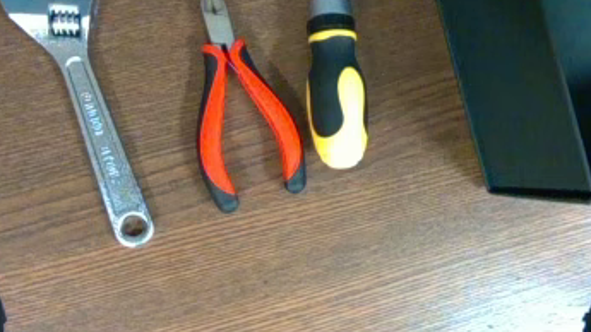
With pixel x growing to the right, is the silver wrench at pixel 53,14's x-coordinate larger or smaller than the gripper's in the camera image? smaller
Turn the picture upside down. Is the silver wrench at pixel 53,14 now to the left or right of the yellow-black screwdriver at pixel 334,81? right
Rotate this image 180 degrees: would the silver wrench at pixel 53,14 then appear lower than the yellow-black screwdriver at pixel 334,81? yes
